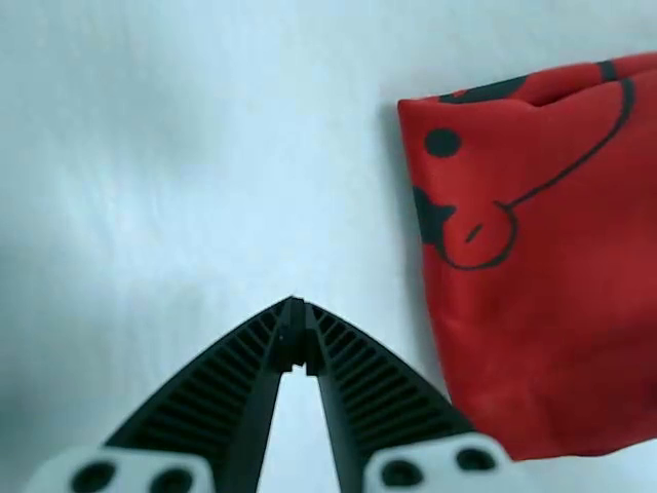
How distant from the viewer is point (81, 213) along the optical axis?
166 mm

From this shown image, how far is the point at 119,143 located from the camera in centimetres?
15.5

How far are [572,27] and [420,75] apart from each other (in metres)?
0.05

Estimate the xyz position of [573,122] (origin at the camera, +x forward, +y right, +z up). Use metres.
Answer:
(0.150, 0.081, 0.038)

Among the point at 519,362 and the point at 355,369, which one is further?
the point at 519,362

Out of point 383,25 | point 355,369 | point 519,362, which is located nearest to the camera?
point 355,369

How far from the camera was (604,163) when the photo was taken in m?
0.15

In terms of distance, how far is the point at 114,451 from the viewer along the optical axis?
75 millimetres

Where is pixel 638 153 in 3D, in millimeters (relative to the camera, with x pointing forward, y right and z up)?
(151, 103, 28)

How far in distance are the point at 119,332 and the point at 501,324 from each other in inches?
5.98

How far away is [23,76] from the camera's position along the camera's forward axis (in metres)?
0.15

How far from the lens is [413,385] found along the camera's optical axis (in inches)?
3.76

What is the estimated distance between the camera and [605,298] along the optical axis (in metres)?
0.17

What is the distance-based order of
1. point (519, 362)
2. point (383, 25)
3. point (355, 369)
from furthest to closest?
point (519, 362) → point (383, 25) → point (355, 369)

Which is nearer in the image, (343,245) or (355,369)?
(355,369)

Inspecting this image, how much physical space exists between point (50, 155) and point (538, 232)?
0.561 ft

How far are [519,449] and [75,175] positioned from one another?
0.690 ft

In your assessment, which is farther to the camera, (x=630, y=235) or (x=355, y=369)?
(x=630, y=235)

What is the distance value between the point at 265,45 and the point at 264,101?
0.053 feet

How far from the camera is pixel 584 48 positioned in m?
0.14

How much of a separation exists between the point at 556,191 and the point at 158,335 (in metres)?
0.16

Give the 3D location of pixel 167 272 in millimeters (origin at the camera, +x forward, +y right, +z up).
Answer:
(175, -56, -12)

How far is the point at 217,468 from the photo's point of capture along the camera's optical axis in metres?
0.08
